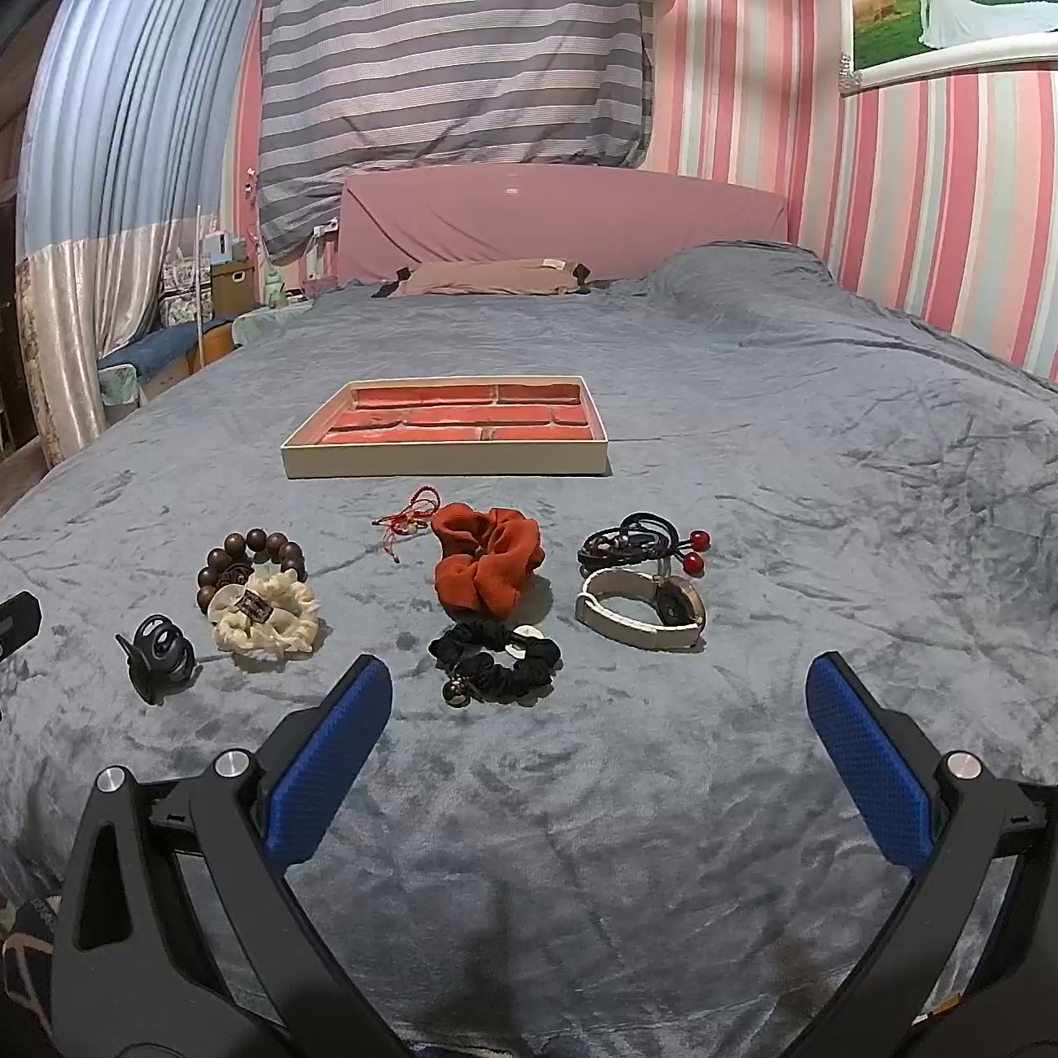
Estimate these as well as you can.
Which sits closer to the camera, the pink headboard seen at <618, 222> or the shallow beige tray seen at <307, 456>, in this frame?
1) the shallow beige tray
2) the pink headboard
1) the shallow beige tray
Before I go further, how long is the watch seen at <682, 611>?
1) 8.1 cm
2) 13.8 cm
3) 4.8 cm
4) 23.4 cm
1) 8.1 cm
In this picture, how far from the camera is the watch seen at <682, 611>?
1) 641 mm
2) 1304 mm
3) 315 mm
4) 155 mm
3) 315 mm
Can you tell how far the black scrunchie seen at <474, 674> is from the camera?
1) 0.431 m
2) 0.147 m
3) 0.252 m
3) 0.252 m
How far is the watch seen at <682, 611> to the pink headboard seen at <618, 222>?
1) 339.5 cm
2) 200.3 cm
2) 200.3 cm
